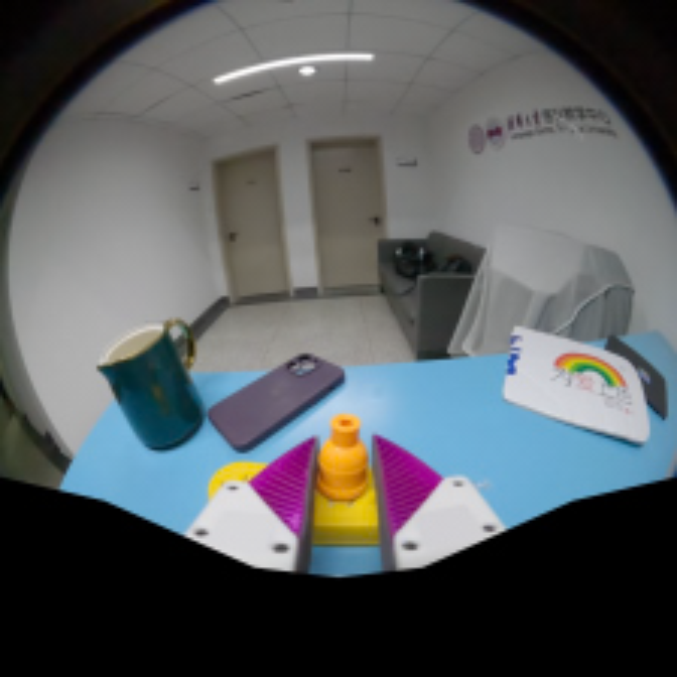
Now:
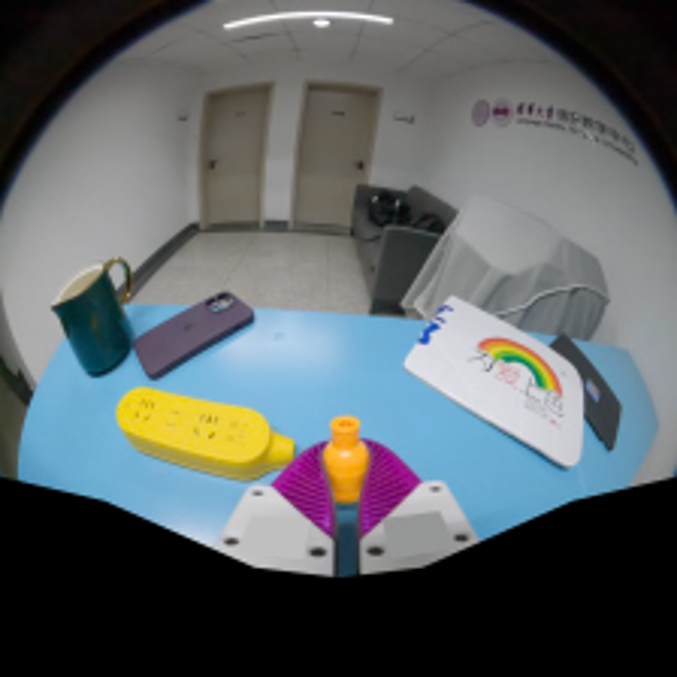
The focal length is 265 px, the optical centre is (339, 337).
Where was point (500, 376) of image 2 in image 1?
[580, 385]
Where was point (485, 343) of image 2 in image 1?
[559, 360]
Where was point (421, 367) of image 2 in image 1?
[518, 394]
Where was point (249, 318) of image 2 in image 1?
[340, 378]
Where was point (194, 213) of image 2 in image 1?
[222, 286]
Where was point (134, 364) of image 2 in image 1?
[213, 436]
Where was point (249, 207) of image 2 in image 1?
[276, 276]
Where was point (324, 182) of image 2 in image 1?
[346, 243]
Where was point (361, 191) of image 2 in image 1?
[382, 247]
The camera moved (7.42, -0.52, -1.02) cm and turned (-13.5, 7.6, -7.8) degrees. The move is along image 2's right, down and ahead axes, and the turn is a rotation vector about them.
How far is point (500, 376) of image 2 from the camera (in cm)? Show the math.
Same point in image 1: (580, 385)
Lens distortion: too large to triangulate
Estimated depth ≈ 30.4 cm
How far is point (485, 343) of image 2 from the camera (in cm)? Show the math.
Same point in image 1: (559, 360)
Lens distortion: too large to triangulate
Estimated depth ≈ 35.7 cm
